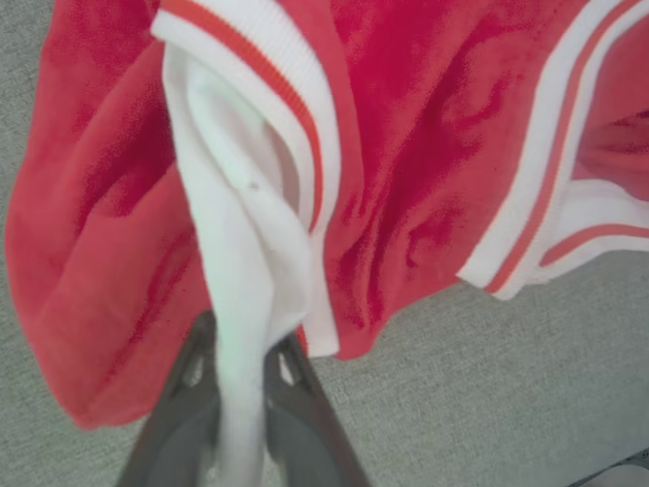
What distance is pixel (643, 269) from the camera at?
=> approx. 19.8 centimeters
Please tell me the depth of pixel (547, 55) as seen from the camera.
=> approx. 11.4 centimeters
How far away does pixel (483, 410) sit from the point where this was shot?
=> approx. 19.4 centimeters
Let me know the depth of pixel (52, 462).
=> approx. 15.2 centimeters
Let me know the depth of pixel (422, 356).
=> approx. 18.3 centimeters
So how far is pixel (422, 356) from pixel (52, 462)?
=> approx. 13.8 centimeters
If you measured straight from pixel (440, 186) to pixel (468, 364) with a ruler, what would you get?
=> approx. 9.6 centimeters
